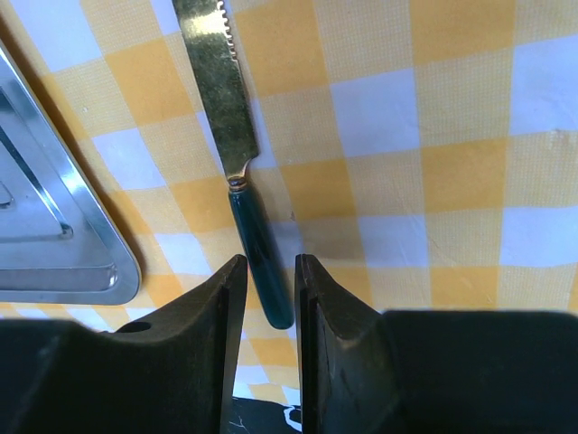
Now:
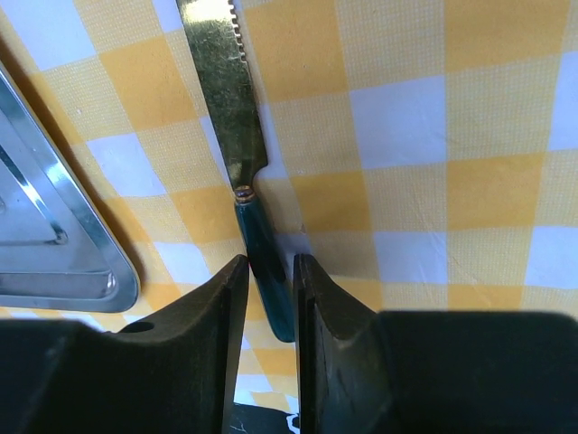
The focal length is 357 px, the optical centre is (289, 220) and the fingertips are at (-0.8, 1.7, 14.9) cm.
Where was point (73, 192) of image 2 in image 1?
[81, 188]
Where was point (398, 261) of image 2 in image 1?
[382, 246]
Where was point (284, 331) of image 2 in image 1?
[278, 319]
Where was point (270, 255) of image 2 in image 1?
[263, 243]
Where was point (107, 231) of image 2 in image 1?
[112, 224]
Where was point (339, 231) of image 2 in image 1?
[326, 218]
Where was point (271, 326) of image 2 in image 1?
[266, 315]
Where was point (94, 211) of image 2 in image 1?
[100, 205]
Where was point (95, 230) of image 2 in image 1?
[100, 223]
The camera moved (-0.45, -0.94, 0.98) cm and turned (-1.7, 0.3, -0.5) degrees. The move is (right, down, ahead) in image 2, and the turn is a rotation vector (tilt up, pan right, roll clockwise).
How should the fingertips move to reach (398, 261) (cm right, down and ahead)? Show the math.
Match in image 1: (382, 246)
Lens distortion: small
With the camera's turn undone = (382, 246) rotated by (1.7, -0.3, 0.5) degrees = (380, 236)
Disparity in y = 236 - 261 = -25 px
Pixels from centre = 236 - 220 = 16 px
Depth = (focal length * move down - pixels from centre * move ahead) / disparity = (357 * (-0.94) - 16 * 0.98) / (-25) = (-335.58 - 15.68) / (-25) = -351.26 / (-25) = 14.1 cm
Right of the camera = (x - centre x) * depth / focal length = (398 - 289) * 14.1 / 357 = 4.3 cm
Down from the camera = (y - centre y) * depth / focal length = (261 - 220) * 14.1 / 357 = 1.6 cm
Offset = (right, down, depth) - fingertips = (4.3, 1.6, 14.1) - (-0.8, 1.7, 14.9) = (5.1, -0.1, -0.8) cm
Would the fingertips close on that exact spot? no
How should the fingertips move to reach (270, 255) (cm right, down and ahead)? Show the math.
Match in image 1: (263, 243)
Lens distortion: small
With the camera's turn undone = (263, 243) rotated by (1.7, -0.3, 0.5) degrees = (261, 232)
Disparity in y = 232 - 255 = -23 px
Pixels from centre = 232 - 220 = 12 px
Depth = (focal length * move down - pixels from centre * move ahead) / disparity = (357 * (-0.94) - 12 * 0.98) / (-23) = (-335.58 - 11.76) / (-23) = -347.34 / (-23) = 15.1 cm
Right of the camera = (x - centre x) * depth / focal length = (270 - 289) * 15.1 / 357 = -0.8 cm
Down from the camera = (y - centre y) * depth / focal length = (255 - 220) * 15.1 / 357 = 1.5 cm
Offset = (right, down, depth) - fingertips = (-0.8, 1.5, 15.1) - (-0.8, 1.7, 14.9) = (0.0, -0.2, 0.2) cm
Would the fingertips close on that exact spot? yes
